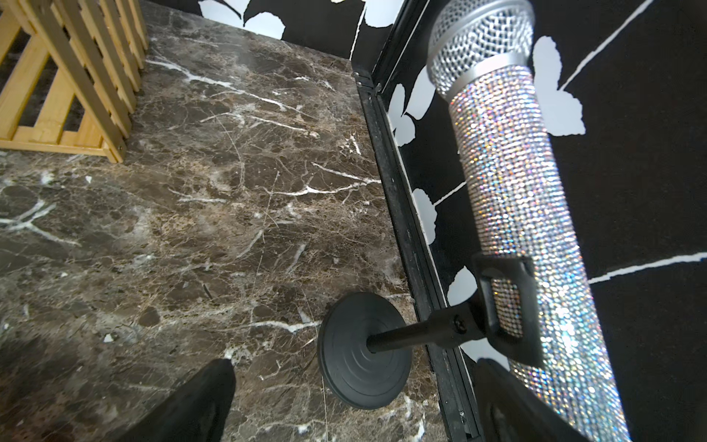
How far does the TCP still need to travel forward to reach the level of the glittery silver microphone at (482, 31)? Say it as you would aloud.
eight centimetres
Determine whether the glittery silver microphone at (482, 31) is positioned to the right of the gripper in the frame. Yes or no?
yes
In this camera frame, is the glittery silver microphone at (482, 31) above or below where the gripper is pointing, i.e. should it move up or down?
up
